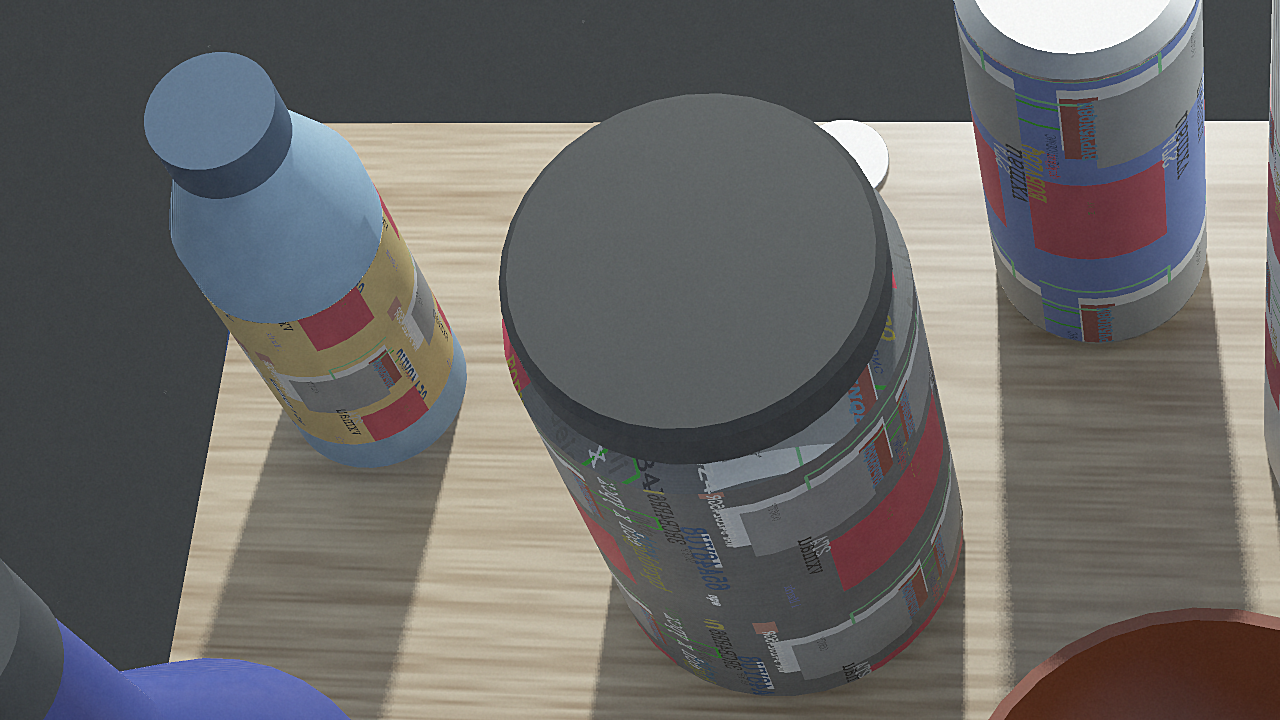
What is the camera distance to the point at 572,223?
587mm

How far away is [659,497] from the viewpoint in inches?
22.90

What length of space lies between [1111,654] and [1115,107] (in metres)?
0.13

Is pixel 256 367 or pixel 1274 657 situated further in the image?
pixel 256 367

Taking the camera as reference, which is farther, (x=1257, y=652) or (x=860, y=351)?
(x=1257, y=652)

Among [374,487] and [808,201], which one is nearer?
[808,201]

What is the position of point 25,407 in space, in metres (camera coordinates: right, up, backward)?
(-0.359, -0.028, -1.669)

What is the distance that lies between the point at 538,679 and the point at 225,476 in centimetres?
10.5

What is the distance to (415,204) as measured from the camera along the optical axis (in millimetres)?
773

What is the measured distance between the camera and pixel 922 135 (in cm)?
75.3

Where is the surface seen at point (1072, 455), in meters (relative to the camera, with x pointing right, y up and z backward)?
(0.107, -0.024, -0.705)

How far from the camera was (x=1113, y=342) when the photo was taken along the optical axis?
2.336 ft

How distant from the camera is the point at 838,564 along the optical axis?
62.4 cm

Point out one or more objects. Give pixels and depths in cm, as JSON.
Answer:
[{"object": "bottle", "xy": [304, 264], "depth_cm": 65.0}]

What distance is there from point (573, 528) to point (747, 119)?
6.50 inches

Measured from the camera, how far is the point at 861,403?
577 mm

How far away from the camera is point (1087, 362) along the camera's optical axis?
71.5 centimetres

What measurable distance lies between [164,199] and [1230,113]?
629 millimetres
